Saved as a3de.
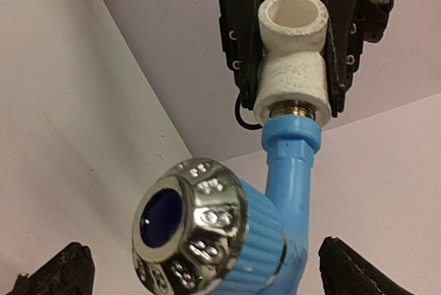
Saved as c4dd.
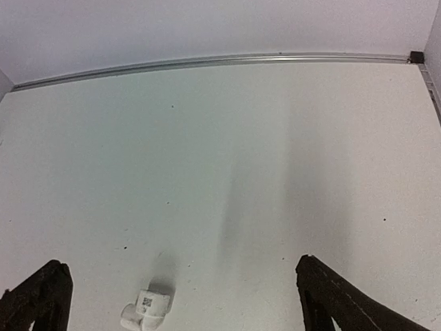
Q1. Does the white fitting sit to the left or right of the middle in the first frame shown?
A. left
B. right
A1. B

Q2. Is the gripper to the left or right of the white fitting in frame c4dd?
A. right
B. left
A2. A

